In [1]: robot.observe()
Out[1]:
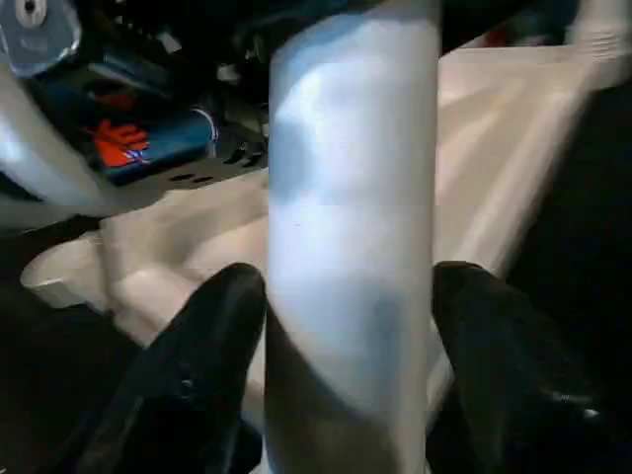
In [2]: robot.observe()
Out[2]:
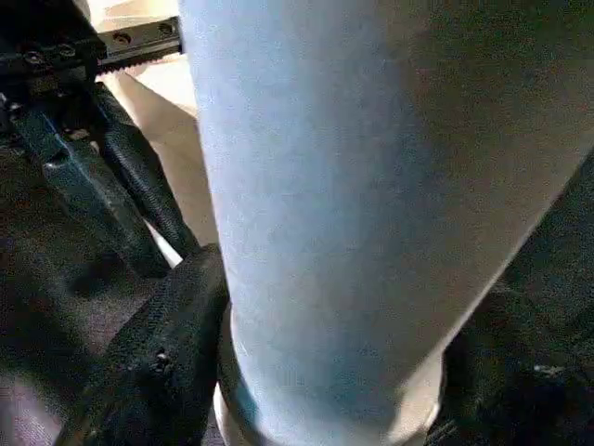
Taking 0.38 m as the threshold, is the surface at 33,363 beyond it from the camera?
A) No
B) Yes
A)
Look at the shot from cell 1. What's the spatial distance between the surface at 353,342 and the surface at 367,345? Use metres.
0.003 m.
